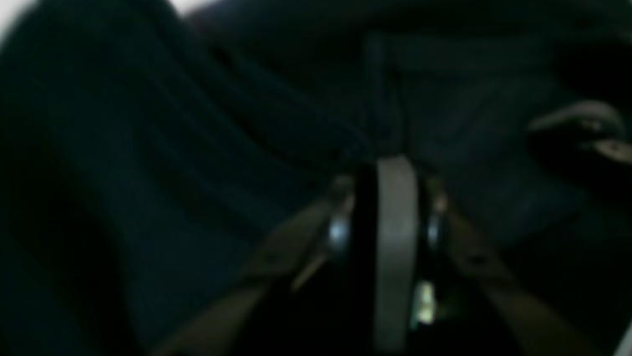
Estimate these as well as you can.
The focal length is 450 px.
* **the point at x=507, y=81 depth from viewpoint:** 21.0 cm
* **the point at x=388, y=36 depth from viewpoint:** 20.1 cm
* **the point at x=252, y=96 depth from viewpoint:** 17.3 cm
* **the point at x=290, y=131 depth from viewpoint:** 17.3 cm
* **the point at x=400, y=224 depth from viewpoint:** 10.0 cm
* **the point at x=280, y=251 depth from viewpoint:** 9.1 cm
